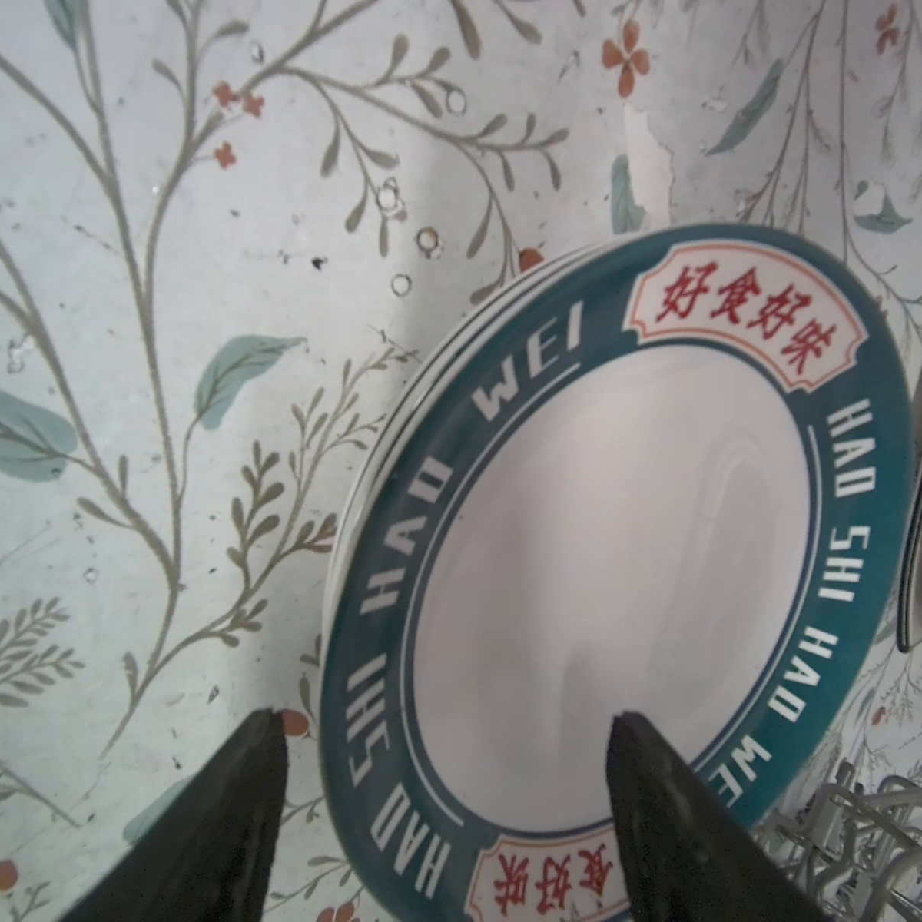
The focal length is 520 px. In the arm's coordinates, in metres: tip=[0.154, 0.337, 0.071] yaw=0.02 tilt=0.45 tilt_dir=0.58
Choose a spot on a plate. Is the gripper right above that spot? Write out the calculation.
Plate: at (717, 363)
Where the gripper would land: (401, 664)
Offset right in the image ~ 0.090 m
Offset up in the image ~ 0.060 m
Image right, in the arm's axes = (cos(yaw), sin(yaw)) = (cos(0.02), sin(0.02)) = (1.000, 0.020)
Image up, in the arm's axes = (-sin(yaw), cos(yaw)) = (-0.020, 1.000)
Move = offset right * image right + offset up * image up = 0.090 * (1.000, 0.020) + 0.060 * (-0.020, 1.000) = (0.089, 0.062) m
Target = tip + move = (0.154, 0.337) + (0.089, 0.062) = (0.243, 0.399) m
Length of the move = sqrt(0.089**2 + 0.062**2) = 0.108 m
Lined up (within 0.02 m)? 0.108 >= 0.02, so no
